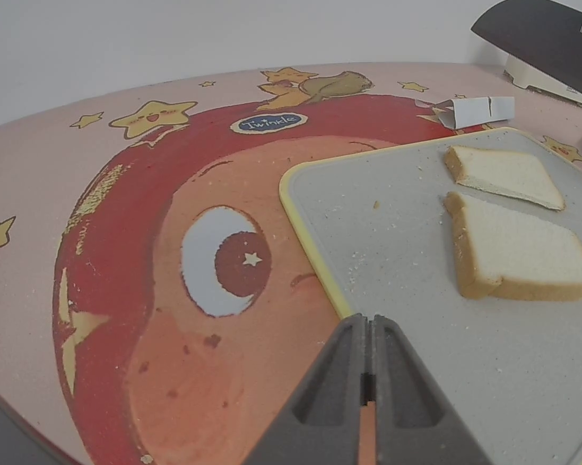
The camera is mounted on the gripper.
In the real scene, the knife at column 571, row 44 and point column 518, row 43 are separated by 49 mm, point to point.
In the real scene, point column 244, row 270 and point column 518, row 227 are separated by 131 mm, point to point.
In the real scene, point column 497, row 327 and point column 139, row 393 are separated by 136 mm, point to point.
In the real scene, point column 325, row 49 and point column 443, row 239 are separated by 362 mm, point to point.
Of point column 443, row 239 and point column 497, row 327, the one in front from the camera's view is point column 497, row 327.
